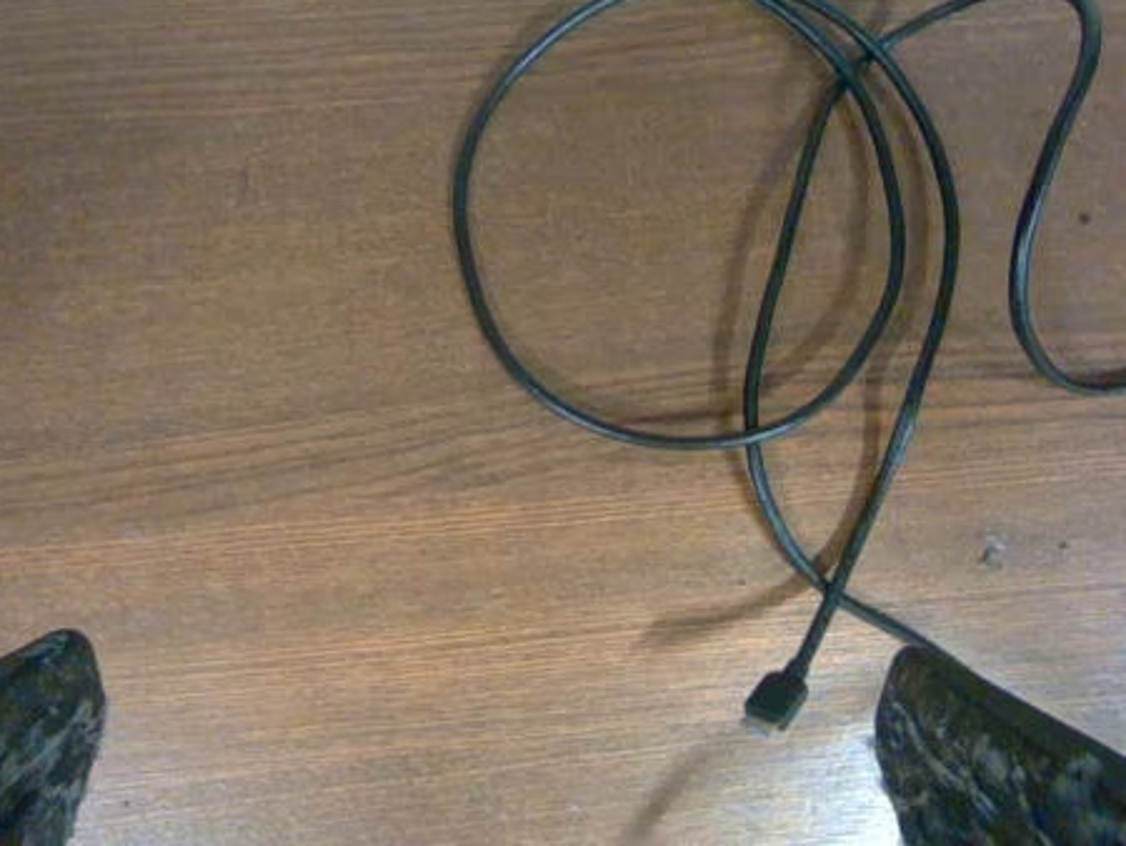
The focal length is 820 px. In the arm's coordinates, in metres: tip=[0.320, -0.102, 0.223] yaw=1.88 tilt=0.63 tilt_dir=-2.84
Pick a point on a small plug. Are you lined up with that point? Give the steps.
Small plug: at (774, 704)
Going straight down, the gripper lands at: (500, 583)
Offset right in the image ≈ 0.107 m
Offset up in the image ≈ -0.045 m
Image right, in the arm's axes = (cos(yaw), sin(yaw)) = (cos(1.88), sin(1.88)) = (-0.304, 0.953)
Image up, in the arm's axes = (-sin(yaw), cos(yaw)) = (-0.953, -0.304)
Move = offset right · image right + offset up · image up = 0.107 · (-0.304, 0.953) + (-0.045) · (-0.953, -0.304) = (0.010, 0.116) m
New position = tip + move = (0.320, -0.102) + (0.010, 0.116) = (0.330, 0.014) m
Distance to move = √(0.010² + 0.116²) = 0.116 m
Lined up (within 0.02 m)? 0.116 ≥ 0.02, so no
